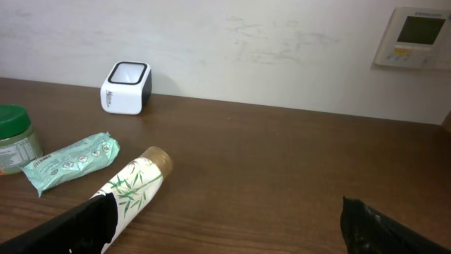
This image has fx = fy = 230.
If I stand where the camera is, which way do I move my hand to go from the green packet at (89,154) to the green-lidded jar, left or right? left
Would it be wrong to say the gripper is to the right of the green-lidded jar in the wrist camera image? no
